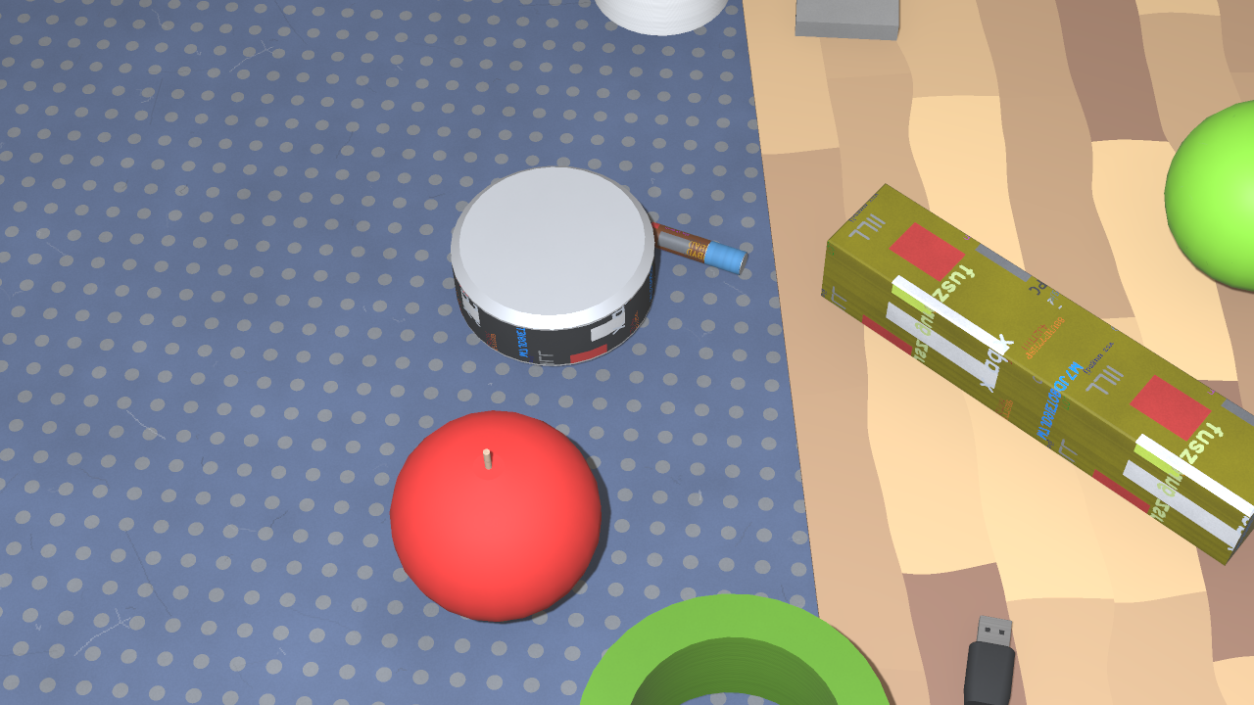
How much distance separates the camera from pixel <421, 577>? Answer in cm.
69.7 centimeters
How much distance separates the camera from the can at <554, 265>? Answer in cm.
78.5 centimeters
How much distance separates the camera from the box at <1049, 368>? Answer in cm.
74.4 centimeters
How much distance separates the camera from the battery at <699, 249>? Answer in cm.
82.0 centimeters
How much distance separates the camera from pixel <1189, 23>? Answer in cm.
89.7 centimeters
How much distance separates the camera from the USB stick at <989, 664>? Answer in cm.
70.9 centimeters
is pixel <371, 78> more distant from the lens than pixel <405, 496>
Answer yes or no.
Yes
which is deeper pixel <998, 650> or pixel <352, 111>
Pixel <352, 111>
